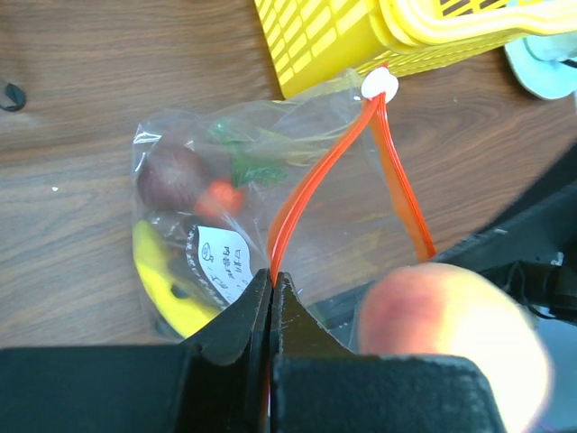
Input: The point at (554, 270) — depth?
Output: 48.2 centimetres
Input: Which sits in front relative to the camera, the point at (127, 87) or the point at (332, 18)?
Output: the point at (332, 18)
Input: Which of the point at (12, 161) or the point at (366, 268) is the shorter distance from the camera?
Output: the point at (12, 161)
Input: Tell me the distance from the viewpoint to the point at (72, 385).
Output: 3.2 centimetres
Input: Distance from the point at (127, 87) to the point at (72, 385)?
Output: 37.1 centimetres
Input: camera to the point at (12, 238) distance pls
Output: 30.9 centimetres
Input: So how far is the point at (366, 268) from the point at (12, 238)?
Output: 37.3 centimetres
